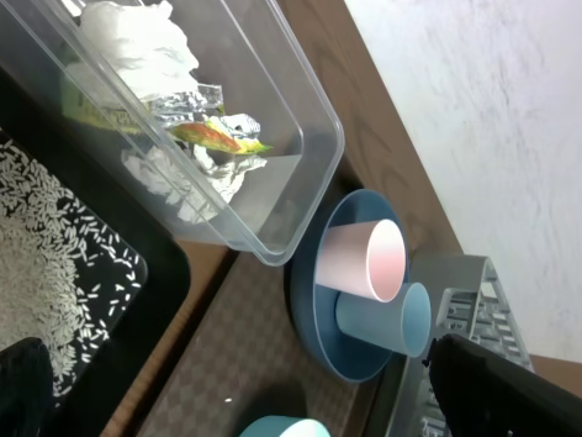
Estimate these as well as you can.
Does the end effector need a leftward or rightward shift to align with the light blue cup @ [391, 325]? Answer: Right.
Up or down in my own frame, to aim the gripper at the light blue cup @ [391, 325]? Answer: Down.
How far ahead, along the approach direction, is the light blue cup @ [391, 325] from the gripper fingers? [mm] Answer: Approx. 238mm.
